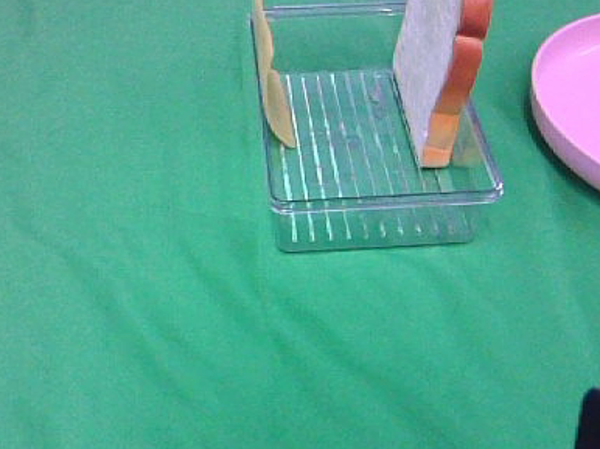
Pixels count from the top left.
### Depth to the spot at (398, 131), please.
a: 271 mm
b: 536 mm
b

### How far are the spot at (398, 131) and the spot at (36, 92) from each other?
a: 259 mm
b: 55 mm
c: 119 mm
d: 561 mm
a

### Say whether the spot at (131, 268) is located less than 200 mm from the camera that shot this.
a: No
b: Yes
a

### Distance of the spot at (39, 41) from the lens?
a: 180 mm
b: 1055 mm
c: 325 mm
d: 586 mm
d

